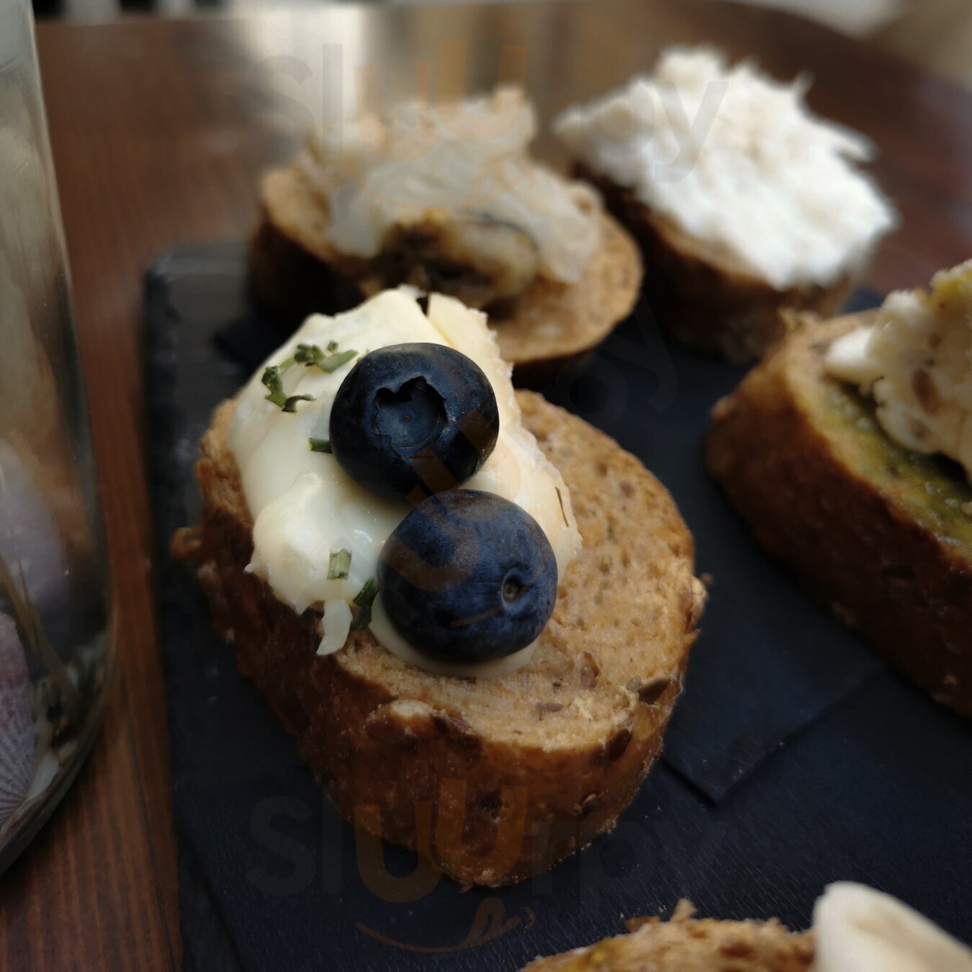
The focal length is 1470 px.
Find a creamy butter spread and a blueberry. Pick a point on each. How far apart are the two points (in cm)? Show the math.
Creamy butter spread: pixel (345, 507), depth ~ 13.3 cm
Blueberry: pixel (468, 577), depth ~ 12.5 cm
Gap across the image ~ 1.3 cm
Depth gap = 13.3 - 12.5 = 0.8 cm
Straight-line distance = sqrt(gap across the image**2 + depth gap**2) = sqrt(1.3**2 + 0.8**2) = 1.5 cm
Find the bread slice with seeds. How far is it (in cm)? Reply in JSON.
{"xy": [471, 730], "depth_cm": 12.9}
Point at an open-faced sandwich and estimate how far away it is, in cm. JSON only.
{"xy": [445, 585], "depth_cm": 12.5}
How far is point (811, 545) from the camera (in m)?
0.17
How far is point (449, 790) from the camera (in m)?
0.13
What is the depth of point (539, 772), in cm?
13.0
